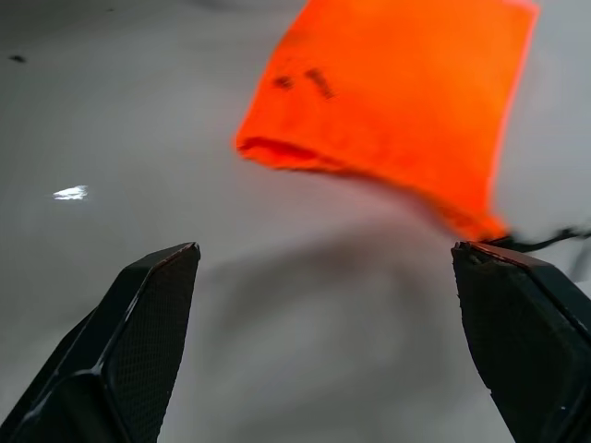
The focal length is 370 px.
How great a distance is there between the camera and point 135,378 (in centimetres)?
6.4

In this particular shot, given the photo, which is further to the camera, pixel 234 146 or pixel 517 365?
pixel 234 146

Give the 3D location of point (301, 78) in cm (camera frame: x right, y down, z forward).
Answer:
(0.6, -7.3, 18.5)

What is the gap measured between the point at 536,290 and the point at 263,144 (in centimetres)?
13.4

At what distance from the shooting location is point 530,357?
6.6 centimetres

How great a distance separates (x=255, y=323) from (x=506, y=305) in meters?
0.09

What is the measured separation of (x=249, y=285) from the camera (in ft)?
0.47

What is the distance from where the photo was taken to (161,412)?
2.89 inches

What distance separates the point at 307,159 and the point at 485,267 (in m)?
0.11

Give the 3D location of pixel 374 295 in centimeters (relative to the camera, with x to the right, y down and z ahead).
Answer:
(3.4, 3.0, 14.7)

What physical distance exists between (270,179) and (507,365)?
127 millimetres

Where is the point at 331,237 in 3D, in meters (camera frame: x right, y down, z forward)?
(0.018, 0.007, 0.162)

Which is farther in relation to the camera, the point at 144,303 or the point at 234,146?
the point at 234,146

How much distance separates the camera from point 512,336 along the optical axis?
0.07m

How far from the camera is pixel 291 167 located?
179mm

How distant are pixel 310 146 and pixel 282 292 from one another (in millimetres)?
69

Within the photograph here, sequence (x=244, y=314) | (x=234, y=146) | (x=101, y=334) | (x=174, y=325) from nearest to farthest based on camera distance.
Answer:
(x=101, y=334), (x=174, y=325), (x=244, y=314), (x=234, y=146)

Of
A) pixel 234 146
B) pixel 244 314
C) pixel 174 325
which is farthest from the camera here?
pixel 234 146

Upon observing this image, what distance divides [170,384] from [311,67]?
16.5cm

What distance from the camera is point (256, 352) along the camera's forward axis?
0.13m

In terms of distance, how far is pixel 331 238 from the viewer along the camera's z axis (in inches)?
6.38

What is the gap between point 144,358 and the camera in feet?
0.22

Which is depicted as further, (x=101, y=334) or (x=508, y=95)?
(x=508, y=95)
